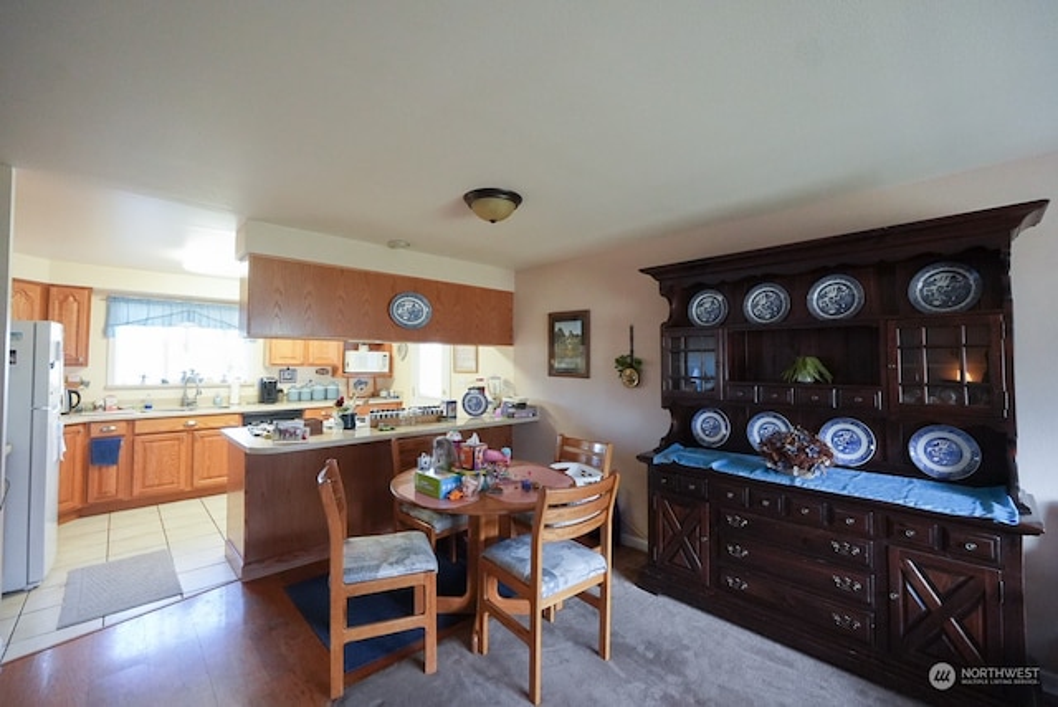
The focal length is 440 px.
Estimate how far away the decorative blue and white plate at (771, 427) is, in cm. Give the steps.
Opposite edges: (748, 441), (787, 418)
Actual size ~ 27.6 cm
Size in pixels = sqrt((787 - 748)**2 + (441 - 418)**2) = 45 px
Depth = focal length * actual size / size in pixels = 440 * 27.6 / 45 = 269.9 cm
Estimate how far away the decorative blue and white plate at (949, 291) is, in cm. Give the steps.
Opposite edges: (907, 287), (981, 287)
Actual size ~ 35.2 cm
Size in pixels = 981 - 907 = 74 px
Depth = focal length * actual size / size in pixels = 440 * 35.2 / 74 = 209.3 cm
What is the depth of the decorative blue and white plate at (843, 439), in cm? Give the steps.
Opposite edges: (818, 437), (875, 437)
Actual size ~ 31.2 cm
Size in pixels = 875 - 818 = 57 px
Depth = focal length * actual size / size in pixels = 440 * 31.2 / 57 = 240.8 cm
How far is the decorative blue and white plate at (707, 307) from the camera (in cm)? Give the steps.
Opposite edges: (687, 307), (728, 307)
Actual size ~ 26.3 cm
Size in pixels = 728 - 687 = 41 px
Depth = focal length * actual size / size in pixels = 440 * 26.3 / 41 = 282.2 cm
